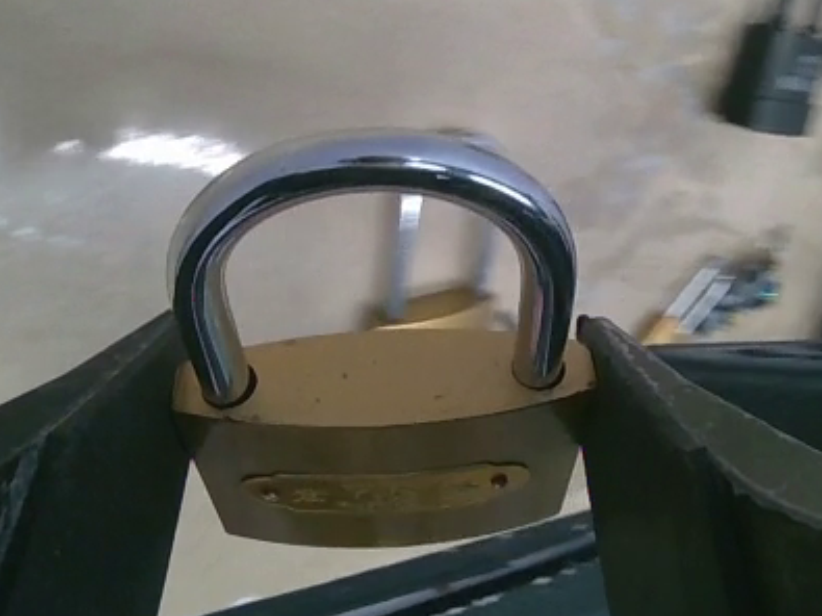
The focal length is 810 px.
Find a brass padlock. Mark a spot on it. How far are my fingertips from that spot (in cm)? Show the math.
Where the fingertips would meet: pixel (388, 326), depth: about 14.8 cm
Brass padlock: pixel (404, 435), depth: about 11.8 cm
Ahead = object depth - fingertip depth = 11.8 - 14.8 = -3.0 cm
Right of the fingertips: about 0.4 cm
Down from the fingertips: about 1.1 cm
Total distance = sqrt(ahead^2 + right^2 + down^2) = sqrt((-3.0)^2 + 0.4^2 + 1.1^2) = 3.2 cm
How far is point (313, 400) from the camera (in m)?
0.12
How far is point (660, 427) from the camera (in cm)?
9.1
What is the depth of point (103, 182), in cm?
22.4
